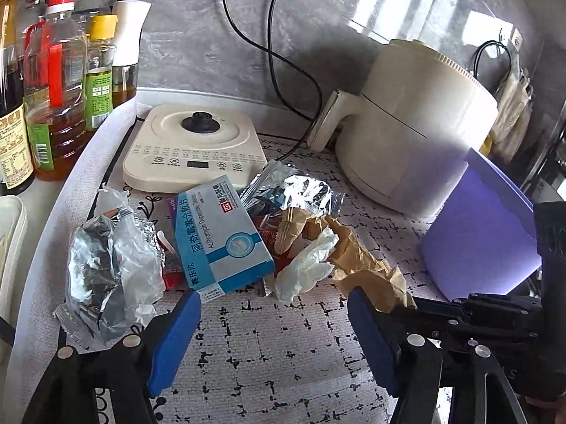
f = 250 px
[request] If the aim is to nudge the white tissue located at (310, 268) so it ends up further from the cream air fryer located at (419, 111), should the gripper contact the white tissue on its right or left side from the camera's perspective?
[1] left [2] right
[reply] [2] right
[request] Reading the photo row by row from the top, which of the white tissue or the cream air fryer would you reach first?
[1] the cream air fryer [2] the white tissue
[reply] [1] the cream air fryer
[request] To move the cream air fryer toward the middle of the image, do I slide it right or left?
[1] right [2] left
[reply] [2] left
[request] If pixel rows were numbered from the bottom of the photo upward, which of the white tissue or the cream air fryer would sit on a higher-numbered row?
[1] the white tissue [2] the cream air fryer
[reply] [2] the cream air fryer
